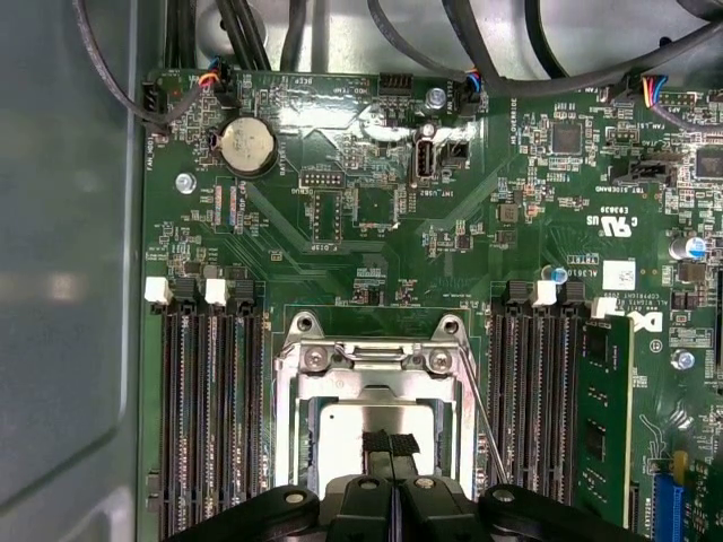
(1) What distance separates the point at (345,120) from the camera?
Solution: The estimated depth of the point at (345,120) from the camera is 0.17 m.
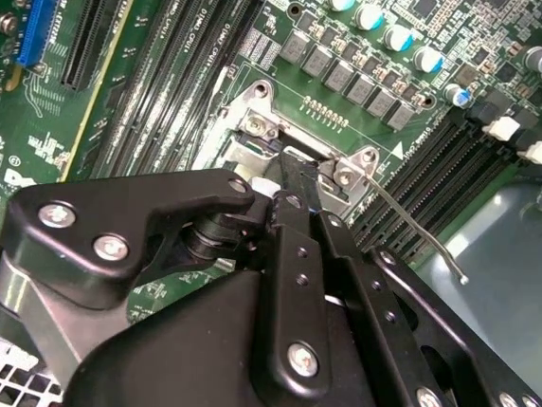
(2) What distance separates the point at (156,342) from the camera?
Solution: The estimated depth of the point at (156,342) from the camera is 0.06 m.
